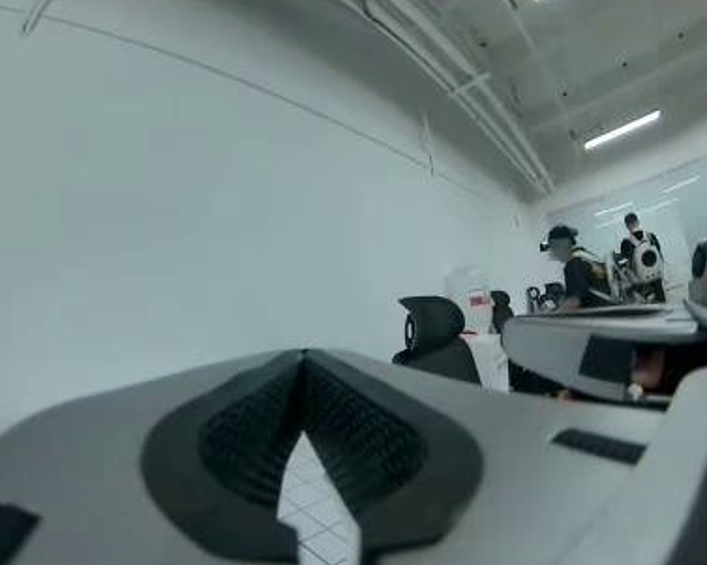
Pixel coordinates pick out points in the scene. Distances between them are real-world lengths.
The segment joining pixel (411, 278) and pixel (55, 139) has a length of 164.6 cm.
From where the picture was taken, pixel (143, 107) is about 61.2 cm away.
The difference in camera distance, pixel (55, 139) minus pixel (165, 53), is -19.6 cm.
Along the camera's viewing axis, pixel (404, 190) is 160.5 cm out.
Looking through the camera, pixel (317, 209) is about 112.4 cm away.
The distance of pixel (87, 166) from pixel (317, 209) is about 84.2 cm.
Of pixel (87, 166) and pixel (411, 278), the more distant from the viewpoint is pixel (411, 278).
